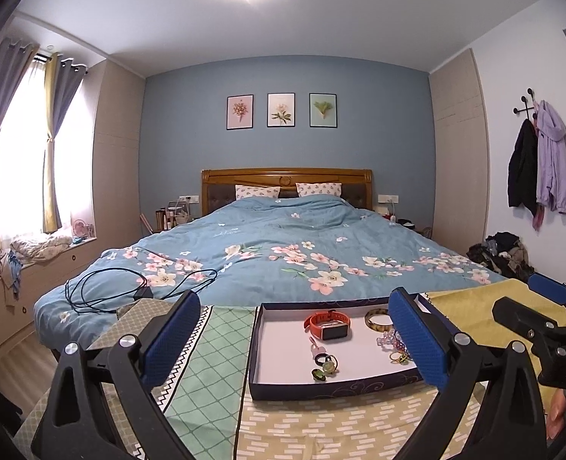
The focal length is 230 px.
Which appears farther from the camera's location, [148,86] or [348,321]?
[148,86]

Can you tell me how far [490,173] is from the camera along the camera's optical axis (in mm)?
1382

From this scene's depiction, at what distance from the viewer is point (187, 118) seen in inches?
91.90

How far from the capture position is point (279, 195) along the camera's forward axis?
2.278 meters

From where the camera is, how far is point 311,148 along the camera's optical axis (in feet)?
7.658

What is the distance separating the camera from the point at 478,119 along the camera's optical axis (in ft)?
4.585

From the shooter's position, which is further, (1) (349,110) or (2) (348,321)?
(1) (349,110)

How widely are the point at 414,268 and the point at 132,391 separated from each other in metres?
0.949

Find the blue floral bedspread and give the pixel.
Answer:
(291, 253)

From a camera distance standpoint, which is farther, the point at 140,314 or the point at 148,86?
the point at 148,86

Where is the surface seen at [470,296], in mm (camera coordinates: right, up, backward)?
(405, -149, -375)

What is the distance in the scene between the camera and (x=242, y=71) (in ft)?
7.216

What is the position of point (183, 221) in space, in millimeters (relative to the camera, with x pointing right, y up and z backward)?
(-1080, 92, -2379)

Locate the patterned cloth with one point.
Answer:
(211,356)

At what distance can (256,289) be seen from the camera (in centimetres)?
60.6

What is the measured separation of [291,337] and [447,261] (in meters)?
0.848

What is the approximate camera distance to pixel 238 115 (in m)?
2.303

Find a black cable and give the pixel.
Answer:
(101, 287)

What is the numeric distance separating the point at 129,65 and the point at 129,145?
1.010 metres

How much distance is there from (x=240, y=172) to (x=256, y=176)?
183 mm
